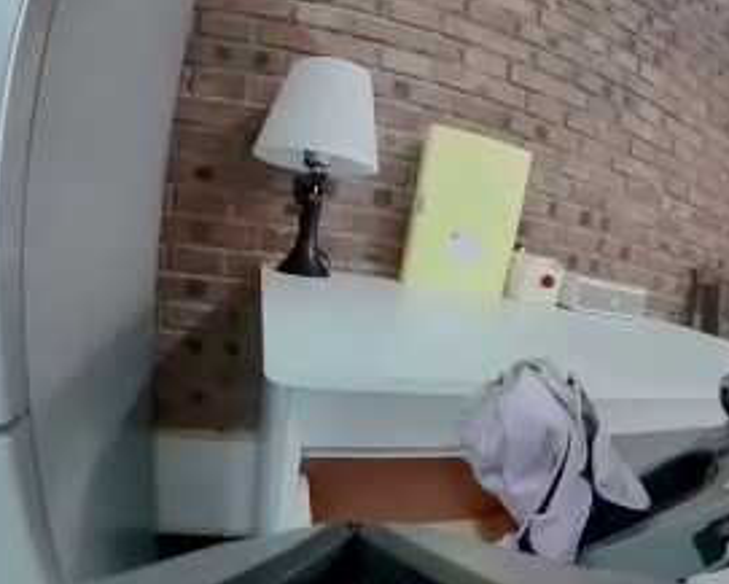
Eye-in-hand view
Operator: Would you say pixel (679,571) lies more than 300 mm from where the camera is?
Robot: Nope.
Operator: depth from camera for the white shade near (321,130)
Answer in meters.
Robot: 0.593 m or so.
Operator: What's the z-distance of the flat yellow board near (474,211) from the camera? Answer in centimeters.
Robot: Estimated at 81.4 cm.
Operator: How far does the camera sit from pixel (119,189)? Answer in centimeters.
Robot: Close to 42.4 cm.
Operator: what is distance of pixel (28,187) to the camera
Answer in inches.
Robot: Approximately 8.4 in.
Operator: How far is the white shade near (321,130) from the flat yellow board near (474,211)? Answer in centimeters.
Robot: Around 37.1 cm, point to point.
